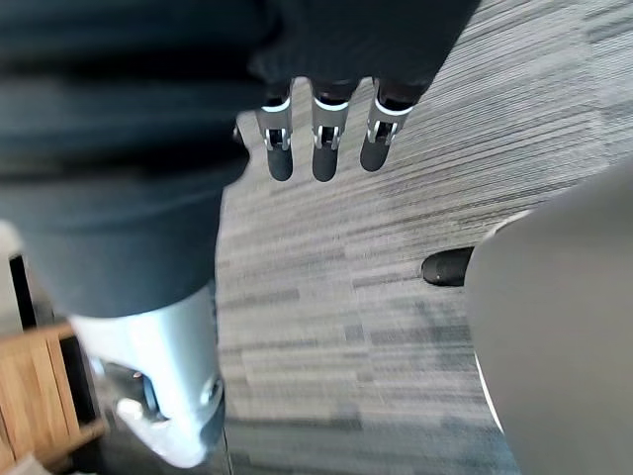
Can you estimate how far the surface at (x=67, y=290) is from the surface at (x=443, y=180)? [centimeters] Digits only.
60.4
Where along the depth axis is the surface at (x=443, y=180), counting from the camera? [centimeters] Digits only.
56.9
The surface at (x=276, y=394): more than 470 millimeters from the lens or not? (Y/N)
Y.
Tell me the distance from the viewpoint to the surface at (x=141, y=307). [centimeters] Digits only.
7.6
